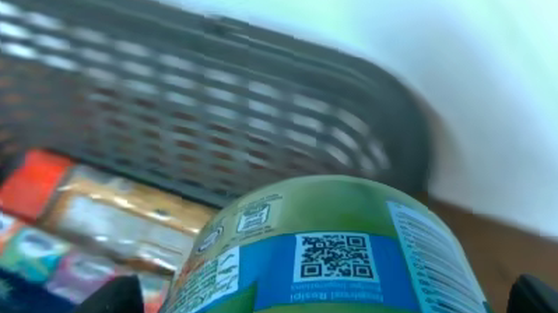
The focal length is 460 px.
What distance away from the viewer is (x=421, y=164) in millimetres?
286

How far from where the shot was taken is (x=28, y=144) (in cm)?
50.4

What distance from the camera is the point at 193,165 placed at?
0.48 metres

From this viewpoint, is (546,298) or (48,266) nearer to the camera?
(546,298)

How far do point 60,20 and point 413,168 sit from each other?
294 millimetres

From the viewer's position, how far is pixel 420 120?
0.30 metres

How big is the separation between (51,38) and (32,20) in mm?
18

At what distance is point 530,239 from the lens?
56.5 cm

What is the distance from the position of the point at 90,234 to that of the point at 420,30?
0.36 m

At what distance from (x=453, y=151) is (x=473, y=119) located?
0.06m

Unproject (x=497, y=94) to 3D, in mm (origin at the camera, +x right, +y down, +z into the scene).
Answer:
(206, -59, 406)

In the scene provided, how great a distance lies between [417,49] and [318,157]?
133 mm

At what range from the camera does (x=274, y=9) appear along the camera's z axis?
1.379 ft

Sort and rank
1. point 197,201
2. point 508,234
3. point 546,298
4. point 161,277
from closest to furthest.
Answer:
point 546,298 < point 161,277 < point 197,201 < point 508,234

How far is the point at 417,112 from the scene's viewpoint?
12.10 inches

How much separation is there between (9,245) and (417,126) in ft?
1.23

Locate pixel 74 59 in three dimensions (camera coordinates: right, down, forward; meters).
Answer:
(-0.171, -0.083, 0.406)

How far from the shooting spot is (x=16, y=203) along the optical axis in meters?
0.47

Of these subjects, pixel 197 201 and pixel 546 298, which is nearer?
pixel 546 298

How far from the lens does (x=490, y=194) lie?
0.54 metres

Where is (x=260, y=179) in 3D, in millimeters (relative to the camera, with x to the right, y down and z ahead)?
(-16, 23, 463)

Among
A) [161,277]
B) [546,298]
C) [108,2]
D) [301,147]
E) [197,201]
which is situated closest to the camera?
[546,298]

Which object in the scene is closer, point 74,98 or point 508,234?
point 74,98
